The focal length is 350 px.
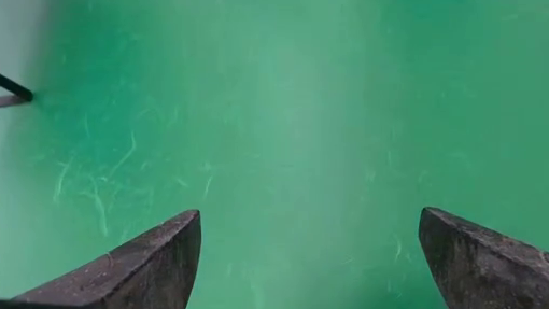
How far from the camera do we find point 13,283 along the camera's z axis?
0.282 meters

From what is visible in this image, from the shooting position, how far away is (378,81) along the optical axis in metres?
0.281

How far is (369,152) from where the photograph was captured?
261 millimetres

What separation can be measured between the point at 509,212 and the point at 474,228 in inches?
7.01

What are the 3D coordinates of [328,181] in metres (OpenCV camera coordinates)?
(0.041, 0.020, 0.259)

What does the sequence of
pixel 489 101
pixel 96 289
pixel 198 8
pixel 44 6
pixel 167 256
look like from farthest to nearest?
pixel 44 6
pixel 198 8
pixel 489 101
pixel 167 256
pixel 96 289

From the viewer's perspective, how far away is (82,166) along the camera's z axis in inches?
12.26

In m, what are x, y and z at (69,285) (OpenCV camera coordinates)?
(-0.037, 0.024, 0.062)

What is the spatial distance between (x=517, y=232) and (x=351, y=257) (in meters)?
0.108

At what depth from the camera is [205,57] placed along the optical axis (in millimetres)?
328

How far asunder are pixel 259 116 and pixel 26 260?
229 mm

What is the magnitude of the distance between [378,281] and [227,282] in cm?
10.5

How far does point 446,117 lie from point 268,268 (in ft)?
0.563

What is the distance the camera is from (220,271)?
25.1cm

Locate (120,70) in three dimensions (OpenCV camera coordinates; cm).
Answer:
(-15.1, -8.2, 34.4)

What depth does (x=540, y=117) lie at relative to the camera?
0.243 meters

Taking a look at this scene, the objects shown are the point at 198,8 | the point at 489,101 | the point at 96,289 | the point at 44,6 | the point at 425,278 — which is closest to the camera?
the point at 96,289

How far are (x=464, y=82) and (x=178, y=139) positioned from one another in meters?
0.235

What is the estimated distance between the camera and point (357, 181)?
25.5cm

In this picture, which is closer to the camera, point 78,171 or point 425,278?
point 425,278

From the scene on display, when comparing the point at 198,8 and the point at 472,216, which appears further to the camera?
the point at 198,8

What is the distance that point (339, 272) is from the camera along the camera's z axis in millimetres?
234
